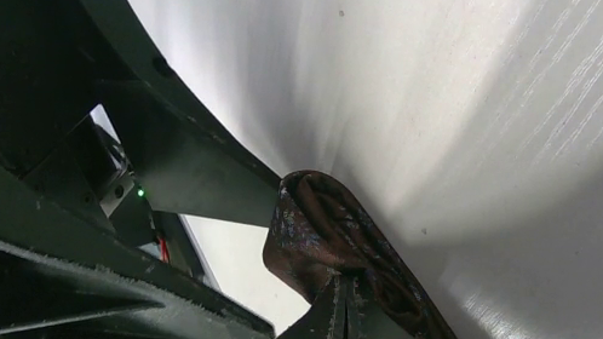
[INFO] forward gap from fingertips along the approach axis to the fabric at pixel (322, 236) (centimetres): 0.8
[INFO] hand lateral shift for the fabric (centimetres): left 0.5
